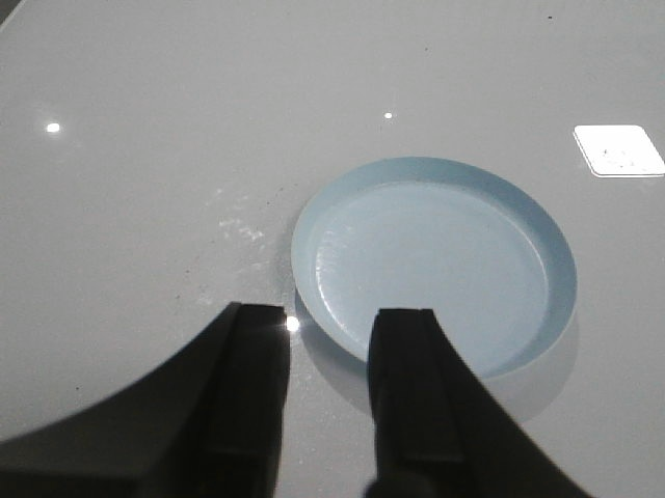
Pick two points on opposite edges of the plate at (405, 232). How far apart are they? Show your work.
True size ≈ 18.7 cm
Opposite edges: (292, 244), (575, 283)
Apparent size = √((575 - 292)² + (283 - 244)²) = 286 px
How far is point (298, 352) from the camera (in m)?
0.312
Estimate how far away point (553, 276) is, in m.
0.348
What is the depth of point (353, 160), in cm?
43.4
